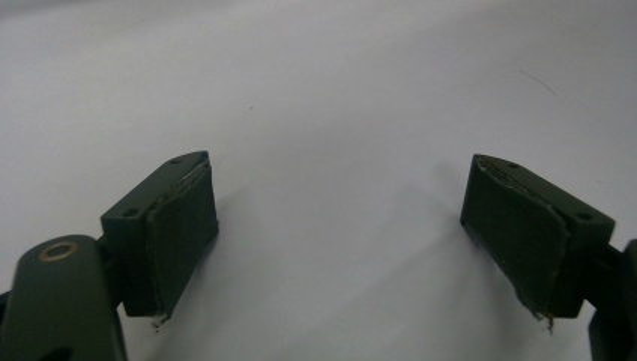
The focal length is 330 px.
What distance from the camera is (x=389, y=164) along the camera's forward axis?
117 mm

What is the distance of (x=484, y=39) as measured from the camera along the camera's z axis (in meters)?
0.16

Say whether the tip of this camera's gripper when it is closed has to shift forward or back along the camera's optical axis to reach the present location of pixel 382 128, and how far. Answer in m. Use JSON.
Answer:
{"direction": "forward", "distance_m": 0.019}

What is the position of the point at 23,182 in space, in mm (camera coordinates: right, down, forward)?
(-101, 1, 110)

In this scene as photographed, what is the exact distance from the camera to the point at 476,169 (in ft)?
0.27

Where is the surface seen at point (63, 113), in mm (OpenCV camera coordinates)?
(-101, -27, 129)

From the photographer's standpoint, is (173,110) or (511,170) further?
(173,110)

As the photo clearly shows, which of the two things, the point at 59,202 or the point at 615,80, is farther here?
the point at 615,80

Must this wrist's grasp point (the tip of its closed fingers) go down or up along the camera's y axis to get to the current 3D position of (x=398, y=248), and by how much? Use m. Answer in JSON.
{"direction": "down", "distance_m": 0.025}

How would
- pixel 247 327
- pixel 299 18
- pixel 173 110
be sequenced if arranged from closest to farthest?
pixel 247 327, pixel 173 110, pixel 299 18

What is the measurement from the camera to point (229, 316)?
0.286 ft

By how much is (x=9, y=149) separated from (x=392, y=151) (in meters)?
0.14

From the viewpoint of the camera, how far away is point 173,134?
0.404 ft

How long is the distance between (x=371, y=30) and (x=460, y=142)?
0.257ft

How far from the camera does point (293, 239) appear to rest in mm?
100

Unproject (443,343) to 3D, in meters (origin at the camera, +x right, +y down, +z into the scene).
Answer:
(0.033, 0.042, 0.085)

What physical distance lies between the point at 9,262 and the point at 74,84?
7.9 centimetres

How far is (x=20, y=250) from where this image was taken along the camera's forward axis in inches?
3.81

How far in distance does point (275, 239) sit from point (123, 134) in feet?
0.24

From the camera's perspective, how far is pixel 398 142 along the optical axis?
0.12 metres

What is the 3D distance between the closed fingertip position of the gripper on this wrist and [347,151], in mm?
15

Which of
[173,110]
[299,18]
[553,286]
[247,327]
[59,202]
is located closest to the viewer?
[553,286]

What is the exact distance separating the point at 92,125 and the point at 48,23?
8.4 centimetres

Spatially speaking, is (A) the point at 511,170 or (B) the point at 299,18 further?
(B) the point at 299,18

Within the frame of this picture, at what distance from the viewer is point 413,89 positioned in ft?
0.46

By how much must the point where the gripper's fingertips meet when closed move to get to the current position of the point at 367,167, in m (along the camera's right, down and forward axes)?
(0.013, 0.000, 0.009)

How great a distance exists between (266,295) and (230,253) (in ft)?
0.06
